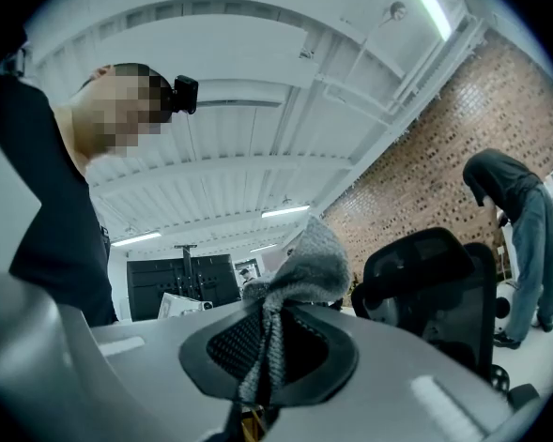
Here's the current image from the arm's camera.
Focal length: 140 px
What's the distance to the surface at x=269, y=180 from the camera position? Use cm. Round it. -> Approximately 265 cm.
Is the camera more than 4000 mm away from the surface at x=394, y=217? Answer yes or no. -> No.
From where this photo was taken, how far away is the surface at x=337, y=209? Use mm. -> About 3347 mm.
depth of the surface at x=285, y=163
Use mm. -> Its depth is about 2182 mm.
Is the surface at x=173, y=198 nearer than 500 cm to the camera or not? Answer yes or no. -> Yes.
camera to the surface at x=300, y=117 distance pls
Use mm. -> Somewhere near 1659 mm.
